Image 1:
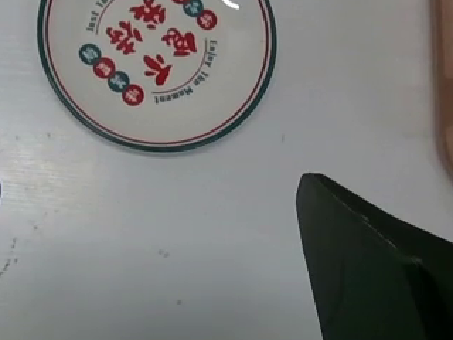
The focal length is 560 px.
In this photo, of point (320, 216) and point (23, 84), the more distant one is point (23, 84).
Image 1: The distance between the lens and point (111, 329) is 44 centimetres.
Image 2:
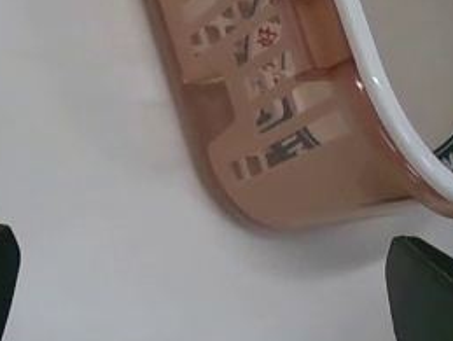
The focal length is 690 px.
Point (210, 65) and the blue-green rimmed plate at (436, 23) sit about 14 centimetres from each other.
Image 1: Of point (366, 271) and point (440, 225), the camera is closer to point (366, 271).
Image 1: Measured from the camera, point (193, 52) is 47 centimetres away.
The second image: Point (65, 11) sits 43 centimetres from the camera.
